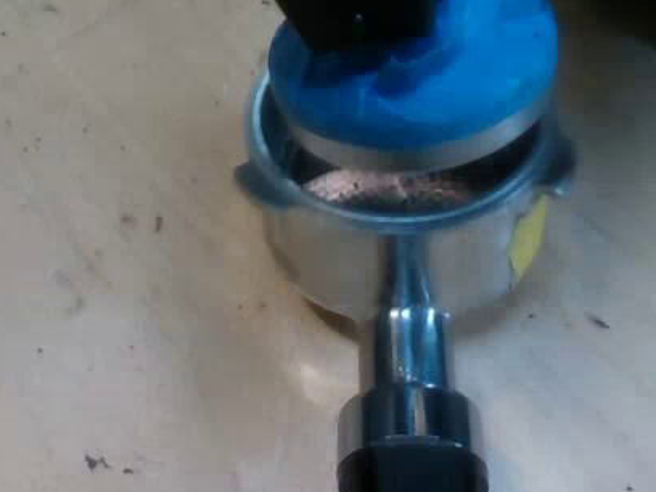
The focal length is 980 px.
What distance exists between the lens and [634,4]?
0.859 ft

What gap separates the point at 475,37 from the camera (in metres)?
0.160

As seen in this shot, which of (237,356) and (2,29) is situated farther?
(2,29)

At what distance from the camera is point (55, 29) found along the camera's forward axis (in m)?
0.256

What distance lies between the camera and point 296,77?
0.166m

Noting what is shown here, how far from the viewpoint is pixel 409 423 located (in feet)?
0.546

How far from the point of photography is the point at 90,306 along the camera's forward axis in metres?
0.208

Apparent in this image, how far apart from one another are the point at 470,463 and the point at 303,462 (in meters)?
0.037

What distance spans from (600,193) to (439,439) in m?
0.087

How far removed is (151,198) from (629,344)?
10.9 cm

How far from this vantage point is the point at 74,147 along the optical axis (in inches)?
9.18

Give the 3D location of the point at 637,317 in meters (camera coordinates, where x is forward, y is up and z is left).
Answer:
(0.207, -0.015, -0.065)

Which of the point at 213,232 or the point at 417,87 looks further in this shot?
the point at 213,232

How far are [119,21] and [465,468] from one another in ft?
0.509

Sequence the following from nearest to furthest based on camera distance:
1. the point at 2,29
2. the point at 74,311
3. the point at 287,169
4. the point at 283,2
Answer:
the point at 283,2, the point at 287,169, the point at 74,311, the point at 2,29

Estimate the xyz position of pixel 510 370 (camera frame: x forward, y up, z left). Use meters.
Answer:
(0.200, -0.025, -0.037)

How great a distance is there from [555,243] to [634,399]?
3.9 cm

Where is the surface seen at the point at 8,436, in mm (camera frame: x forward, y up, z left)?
(191, -37, 62)

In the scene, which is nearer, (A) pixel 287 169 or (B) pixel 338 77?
(B) pixel 338 77

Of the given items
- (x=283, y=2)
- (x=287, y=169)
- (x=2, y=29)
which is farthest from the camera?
(x=2, y=29)

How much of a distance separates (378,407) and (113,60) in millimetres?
127

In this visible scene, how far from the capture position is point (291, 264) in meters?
0.192

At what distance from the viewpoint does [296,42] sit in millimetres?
168
